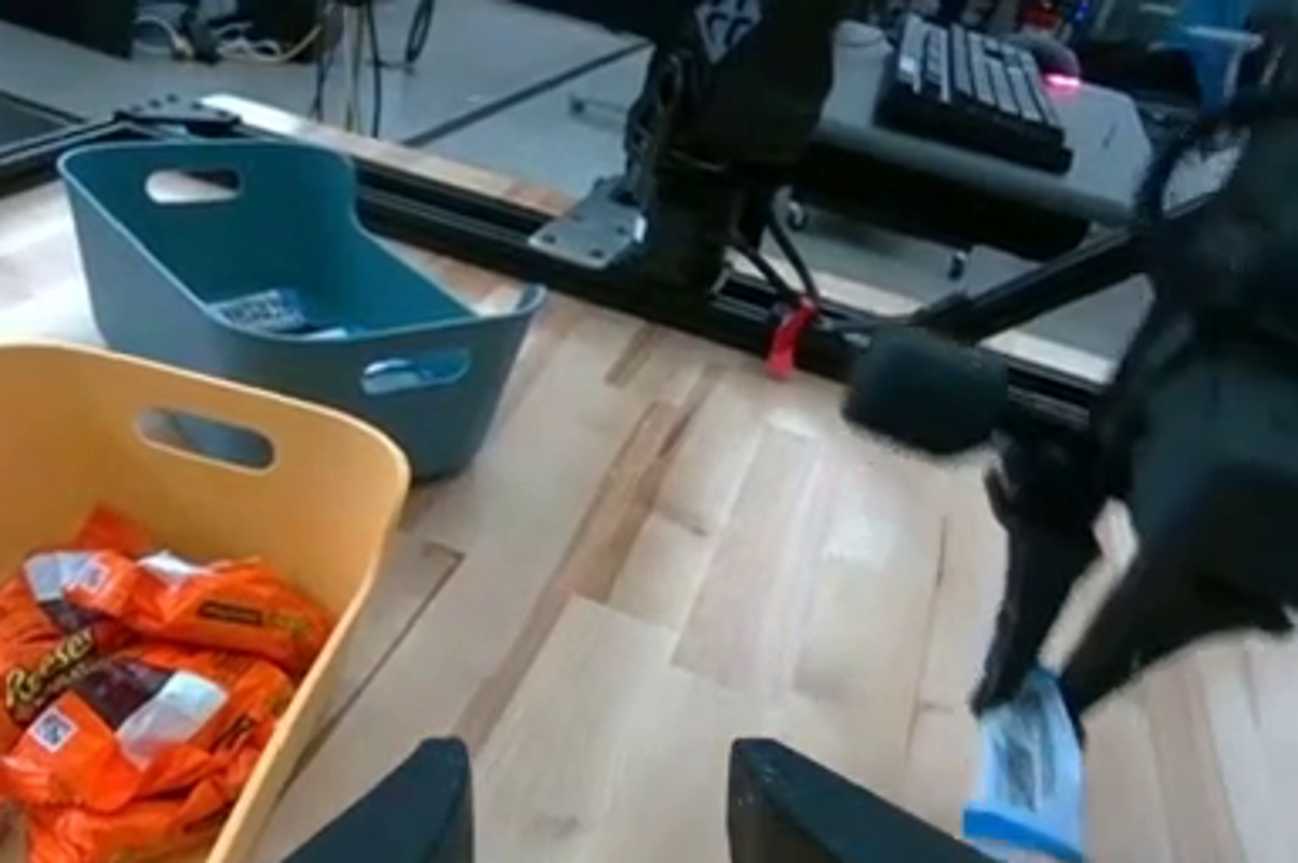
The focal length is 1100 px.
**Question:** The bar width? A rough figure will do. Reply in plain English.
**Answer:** The bar is roughly 3 cm across.

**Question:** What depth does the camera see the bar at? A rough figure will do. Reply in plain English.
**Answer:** The camera is separated from the bar by 32 cm.

